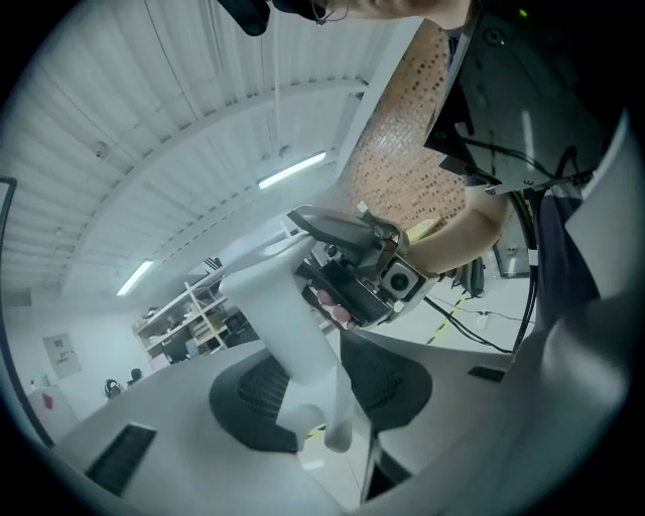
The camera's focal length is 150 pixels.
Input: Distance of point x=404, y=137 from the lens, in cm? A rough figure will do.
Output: 154 centimeters.
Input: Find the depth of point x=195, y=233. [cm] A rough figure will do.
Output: 238 centimeters.
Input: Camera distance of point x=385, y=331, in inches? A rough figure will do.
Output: 64 inches.
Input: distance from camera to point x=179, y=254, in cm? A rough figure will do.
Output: 253 centimeters.
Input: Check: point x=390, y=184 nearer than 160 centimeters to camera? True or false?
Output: False.
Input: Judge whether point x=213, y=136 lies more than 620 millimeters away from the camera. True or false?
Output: True.
